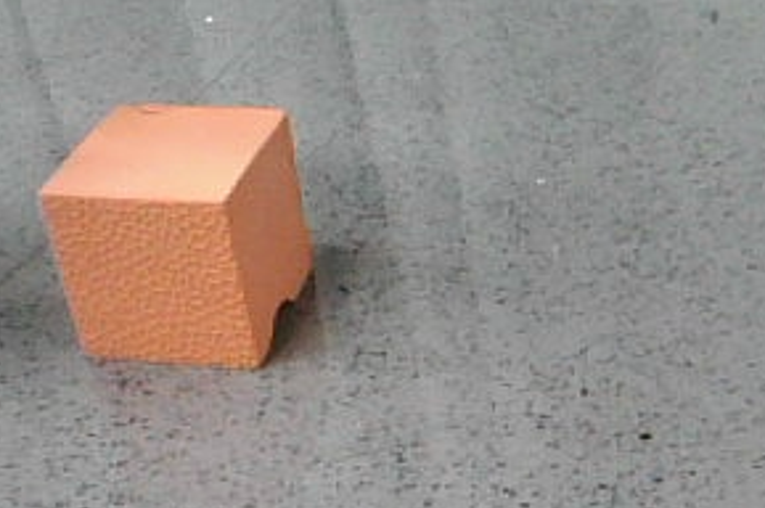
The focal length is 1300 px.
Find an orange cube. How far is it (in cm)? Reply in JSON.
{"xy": [176, 223], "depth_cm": 38.0}
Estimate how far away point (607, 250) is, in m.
0.446
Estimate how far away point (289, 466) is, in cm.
37.0
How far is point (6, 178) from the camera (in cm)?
53.1
